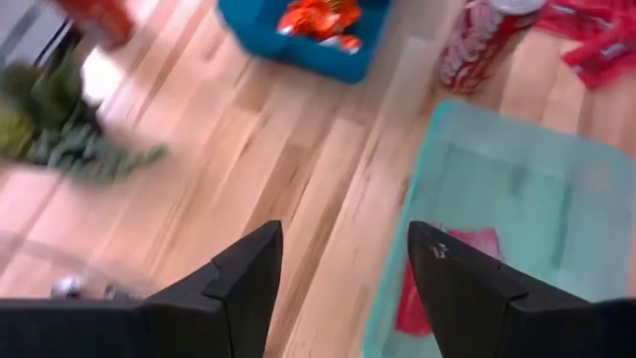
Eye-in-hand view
Q1. The gripper must shift which way to line up with the pink-red packet at (411, 319), left or right? Format: JSON
A1. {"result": "right"}

Q2. How deep is the blue tray at (511, 177) relative to the fingertips, in the gripper's pointing direction? I need it in mm. A rough figure will do. Format: JSON
A2. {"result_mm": 241}

Q3. Check the distance from my fingertips to the small green plant. I need it in mm. A rough figure will do. Format: JSON
A3. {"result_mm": 346}

Q4. How much left-right adjustment before the fingers are lined up with the soda can at (495, 21)? I need it in mm. A rough figure will do. Format: JSON Positive means right.
A4. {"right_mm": 144}

Q5. Left of the end effector or right of it, where's the blue tray at (511, 177)? Format: JSON
A5. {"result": "right"}

Q6. Does the TCP fall short of the pink-red packet at (411, 319) after 60 millimeters along its heading? Format: JSON
A6. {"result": true}

